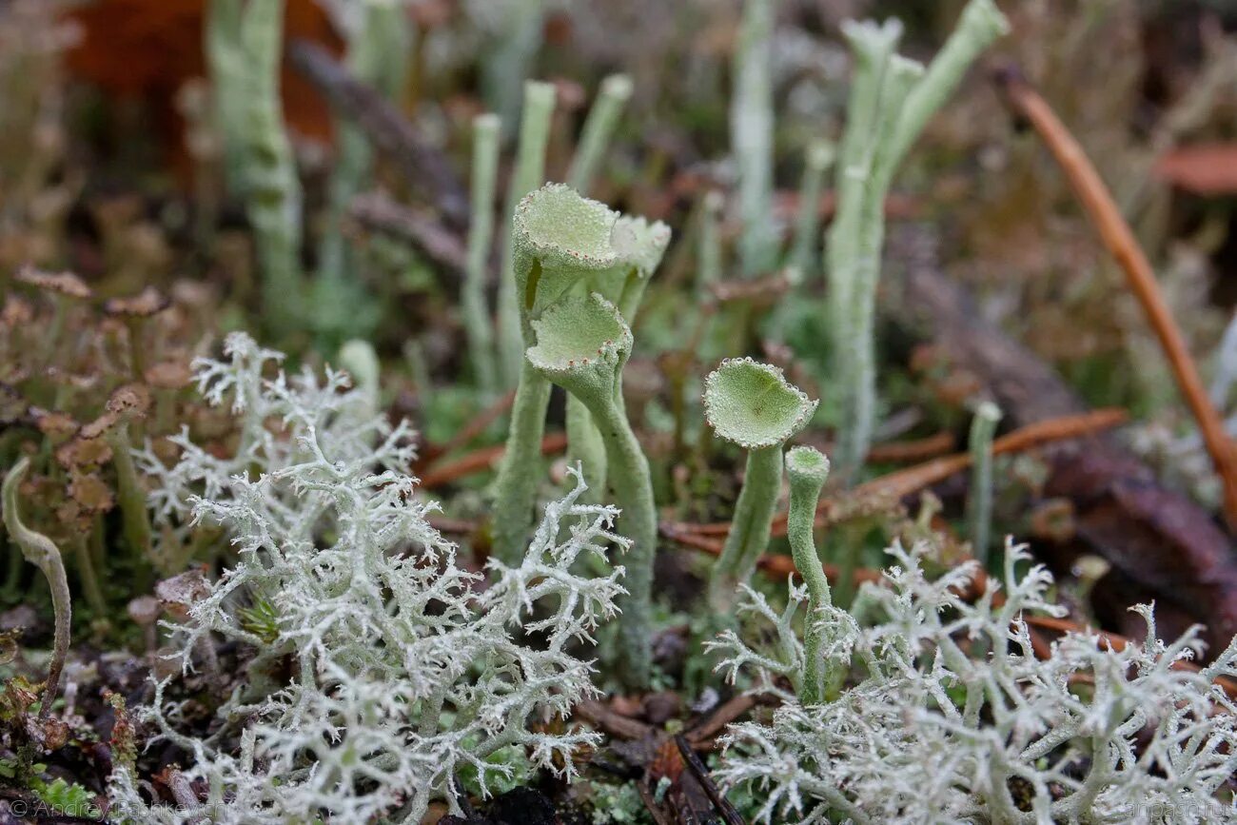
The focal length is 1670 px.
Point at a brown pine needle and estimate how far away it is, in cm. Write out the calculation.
Position in the image: (929, 470)
Endpoints: (666, 533), (1126, 415)
Apparent size = √((1126 − 666)² + (533 − 415)²) = 475 px
True size ≈ 2.8 cm
Distance = focal length × true size ÷ apparent size = 1670 × 2.8 ÷ 475 = 9.8 cm
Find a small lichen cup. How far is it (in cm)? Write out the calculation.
Position in the image: (597, 383)
Endpoints: (574, 297), (644, 683)
Apparent size = √((644 − 574)² + (683 − 297)²) = 392 px
True size ≈ 1.7 cm
Distance = focal length × true size ÷ apparent size = 1670 × 1.7 ÷ 392 = 7.2 cm
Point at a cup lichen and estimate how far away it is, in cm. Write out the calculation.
Position in the image: (763, 434)
Endpoints: (726, 610), (758, 363)
Apparent size = √((758 − 726)² + (610 − 363)²) = 249 px
True size ≈ 1.1 cm
Distance = focal length × true size ÷ apparent size = 1670 × 1.1 ÷ 249 = 7.4 cm
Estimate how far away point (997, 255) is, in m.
0.12
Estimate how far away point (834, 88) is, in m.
0.14
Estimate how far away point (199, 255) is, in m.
0.12
